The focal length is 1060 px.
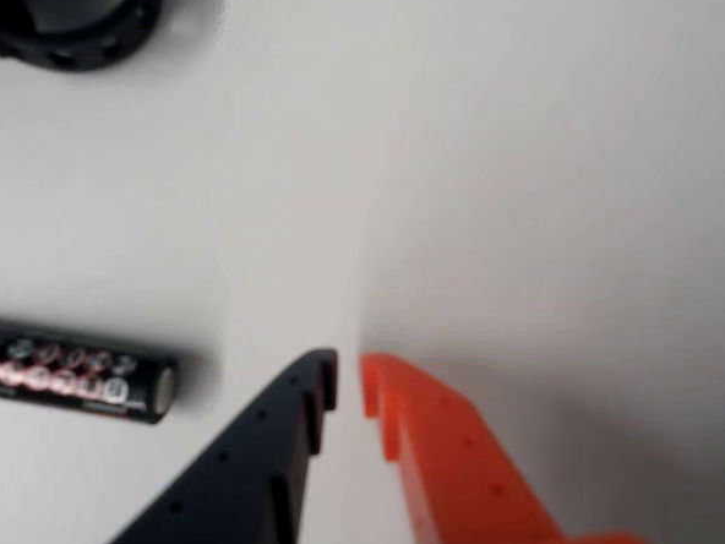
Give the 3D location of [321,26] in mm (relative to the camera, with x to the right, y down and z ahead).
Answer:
(-5, -28, 120)

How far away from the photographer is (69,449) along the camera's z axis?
114 millimetres

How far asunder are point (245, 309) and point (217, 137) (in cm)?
1.9

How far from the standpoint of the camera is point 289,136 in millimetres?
117

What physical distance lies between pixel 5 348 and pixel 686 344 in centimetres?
7.2

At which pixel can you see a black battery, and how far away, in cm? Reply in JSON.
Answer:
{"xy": [70, 373], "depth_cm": 11.0}

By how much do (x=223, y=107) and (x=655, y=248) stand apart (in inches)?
1.98

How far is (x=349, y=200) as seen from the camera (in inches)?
4.58

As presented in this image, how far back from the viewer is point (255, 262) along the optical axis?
0.115 m

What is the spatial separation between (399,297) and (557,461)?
0.025 meters

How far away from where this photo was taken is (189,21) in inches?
4.73

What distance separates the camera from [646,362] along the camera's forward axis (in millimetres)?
116

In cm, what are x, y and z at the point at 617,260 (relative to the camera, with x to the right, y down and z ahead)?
(2.8, -0.1, 11.6)

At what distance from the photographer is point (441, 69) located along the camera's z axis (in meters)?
0.119

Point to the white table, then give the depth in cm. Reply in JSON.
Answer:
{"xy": [529, 157], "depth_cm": 11.7}

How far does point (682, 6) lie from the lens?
0.122 m
